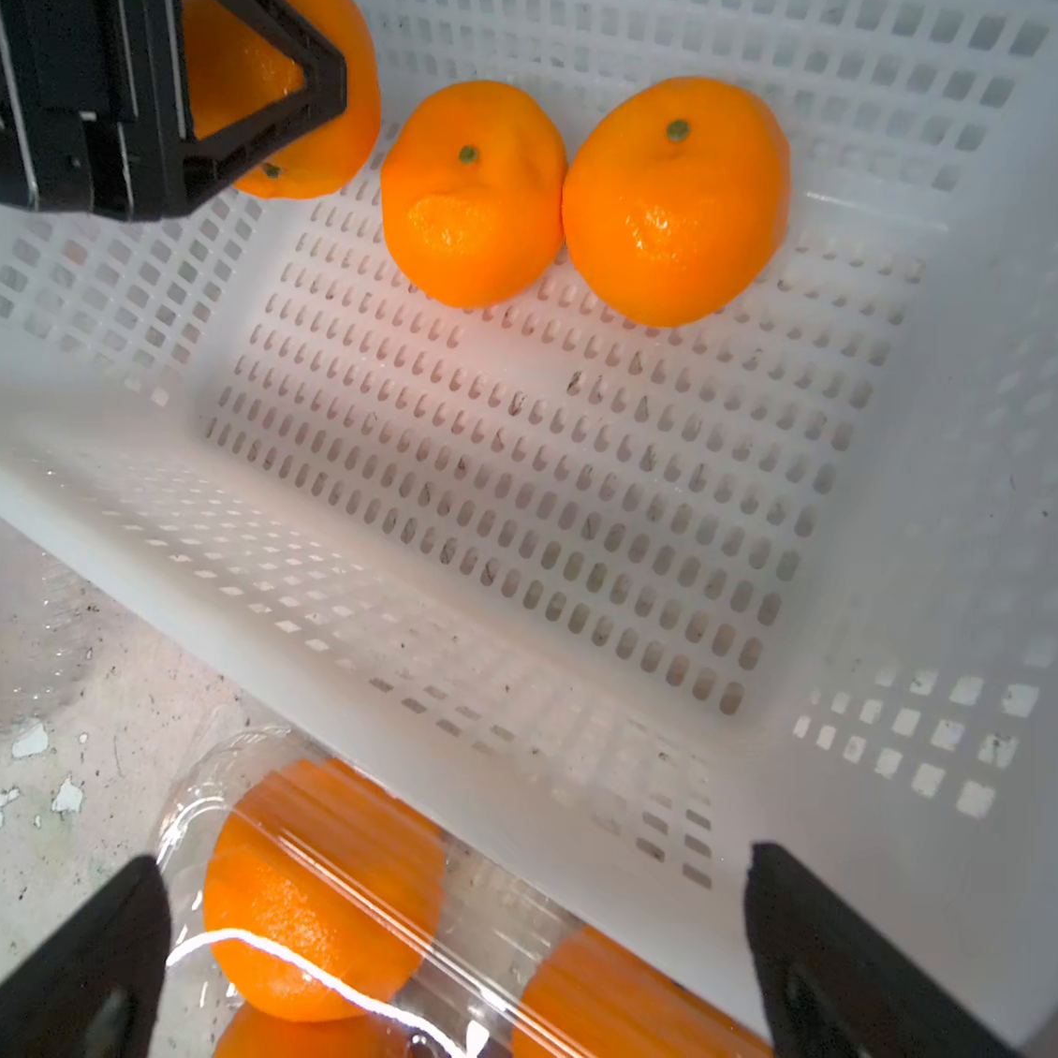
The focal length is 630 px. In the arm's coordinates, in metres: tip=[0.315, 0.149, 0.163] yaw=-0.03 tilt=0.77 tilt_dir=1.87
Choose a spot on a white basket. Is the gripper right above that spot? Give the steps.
White basket: pixel (213, 576)
Where the gripper would land: (508, 814)
Error right in the image ≈ -0.091 m
Error up in the image ≈ 0.055 m
Image right, in the arm's axes = (cos(yaw), sin(yaw)) = (cos(-0.03), sin(-0.03)) = (1.000, -0.030)
Image up, in the arm's axes = (-sin(yaw), cos(yaw)) = (0.030, 1.000)
Move = error right × image right + error up × image up = -0.091 × (1.000, -0.030) + 0.055 × (0.030, 1.000) = (-0.089, 0.058) m
Goal = tip + move = (0.315, 0.149) + (-0.089, 0.058) = (0.226, 0.207) m
Distance to move = √((-0.089)² + 0.058²) = 0.106 m
Lined up (within 0.02 m)? 0.106 ≥ 0.02, so no
